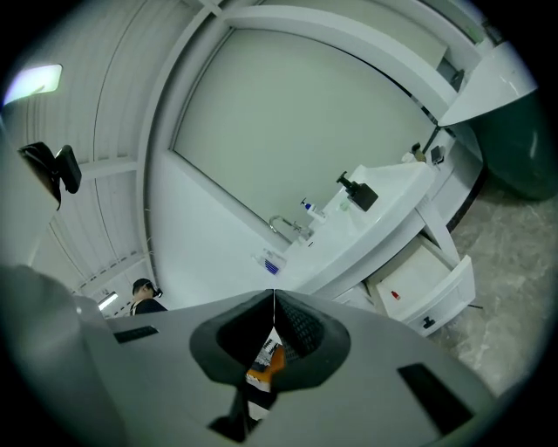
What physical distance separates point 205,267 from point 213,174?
104.7 centimetres

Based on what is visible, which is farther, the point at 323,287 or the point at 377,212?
the point at 323,287

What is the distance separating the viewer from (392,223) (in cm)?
23.8

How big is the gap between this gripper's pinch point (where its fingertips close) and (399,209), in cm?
30.9

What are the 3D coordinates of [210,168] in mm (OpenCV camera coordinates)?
(-633, -534, 1120)

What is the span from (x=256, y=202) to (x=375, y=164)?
0.943 meters

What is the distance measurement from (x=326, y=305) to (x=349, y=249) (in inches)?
10.19

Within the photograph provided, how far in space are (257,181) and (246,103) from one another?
65.9cm

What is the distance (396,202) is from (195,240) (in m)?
1.562

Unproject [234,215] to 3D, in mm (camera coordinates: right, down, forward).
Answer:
(-335, -77, 995)

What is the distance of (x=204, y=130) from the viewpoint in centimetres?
99.8

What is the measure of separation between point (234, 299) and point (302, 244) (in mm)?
766

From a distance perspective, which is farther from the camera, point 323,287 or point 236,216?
point 236,216

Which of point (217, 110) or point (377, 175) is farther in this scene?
point (217, 110)

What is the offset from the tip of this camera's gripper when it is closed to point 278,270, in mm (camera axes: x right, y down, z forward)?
(17, 269, 805)

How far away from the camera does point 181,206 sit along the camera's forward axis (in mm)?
1180

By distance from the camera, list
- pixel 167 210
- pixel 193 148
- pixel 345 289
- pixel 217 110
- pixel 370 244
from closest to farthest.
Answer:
pixel 370 244
pixel 345 289
pixel 217 110
pixel 193 148
pixel 167 210

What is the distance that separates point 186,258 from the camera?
1.504m

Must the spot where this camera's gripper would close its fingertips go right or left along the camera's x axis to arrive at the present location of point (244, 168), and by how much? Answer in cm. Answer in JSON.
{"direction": "left", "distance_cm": 26.1}

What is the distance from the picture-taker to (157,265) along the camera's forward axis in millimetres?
2138

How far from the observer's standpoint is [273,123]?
83.0 centimetres

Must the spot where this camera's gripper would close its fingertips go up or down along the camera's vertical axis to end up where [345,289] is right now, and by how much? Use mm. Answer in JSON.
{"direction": "down", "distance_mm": 160}

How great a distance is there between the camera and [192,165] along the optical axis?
1.170 meters

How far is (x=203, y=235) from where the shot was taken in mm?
1203

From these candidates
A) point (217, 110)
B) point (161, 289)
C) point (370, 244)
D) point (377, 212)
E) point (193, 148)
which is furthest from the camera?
point (161, 289)

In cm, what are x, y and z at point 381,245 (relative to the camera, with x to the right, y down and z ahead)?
(28.0, 5.6, 29.8)

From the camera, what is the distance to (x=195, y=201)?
108.6 centimetres
